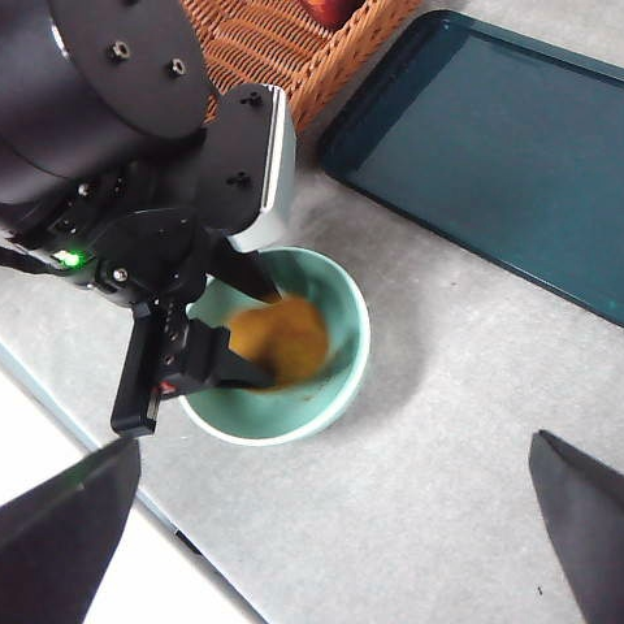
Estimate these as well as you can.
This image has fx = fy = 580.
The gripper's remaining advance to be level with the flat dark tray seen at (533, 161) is 29.8 cm.
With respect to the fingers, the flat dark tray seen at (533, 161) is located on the right.
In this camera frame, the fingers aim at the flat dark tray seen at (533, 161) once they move up.
